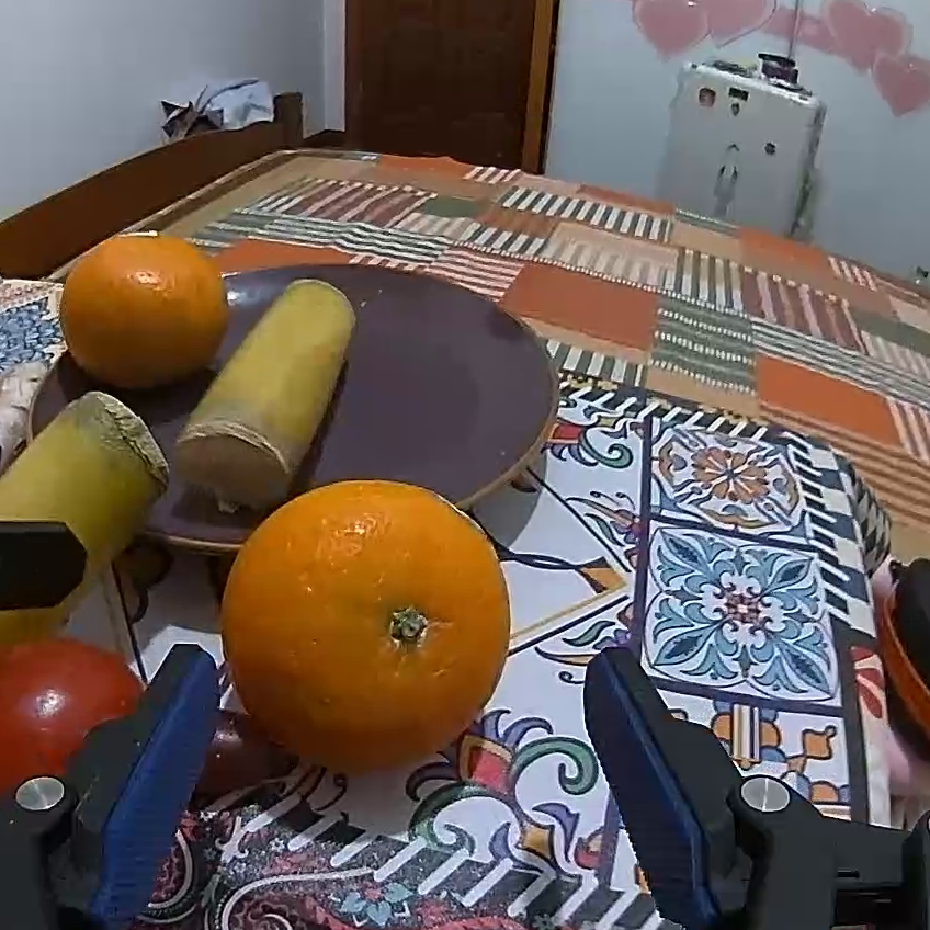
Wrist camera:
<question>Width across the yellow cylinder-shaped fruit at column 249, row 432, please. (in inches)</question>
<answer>Somewhere near 1.4 in.</answer>
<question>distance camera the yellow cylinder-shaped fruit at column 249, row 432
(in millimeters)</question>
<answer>Around 184 mm.</answer>
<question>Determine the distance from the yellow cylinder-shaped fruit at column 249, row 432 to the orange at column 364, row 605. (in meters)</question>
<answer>About 0.077 m, straight-line.</answer>
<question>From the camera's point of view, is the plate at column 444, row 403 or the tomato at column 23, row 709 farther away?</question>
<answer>That would be the plate.</answer>
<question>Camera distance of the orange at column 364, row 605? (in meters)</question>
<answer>Depth: 0.126 m.</answer>
